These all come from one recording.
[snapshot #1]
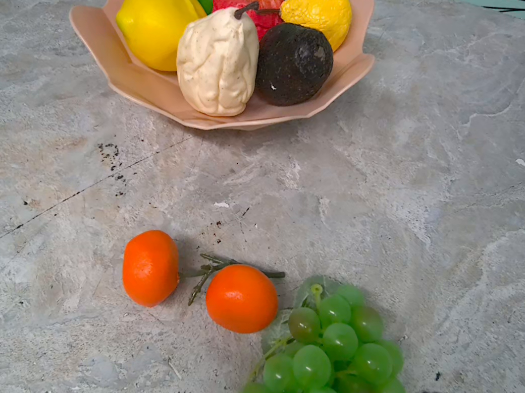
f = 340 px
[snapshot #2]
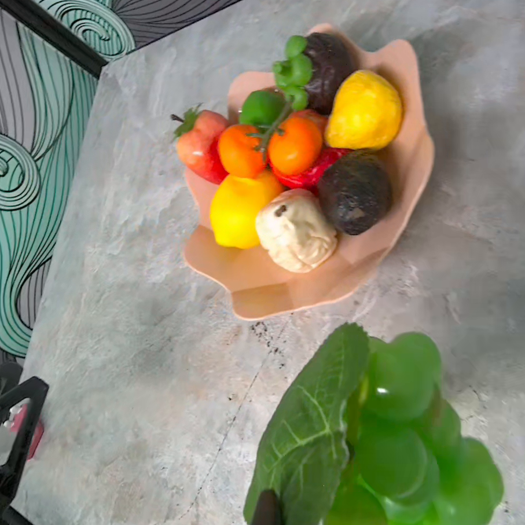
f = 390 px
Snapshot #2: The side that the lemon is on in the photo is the right.
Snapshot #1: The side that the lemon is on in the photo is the left.
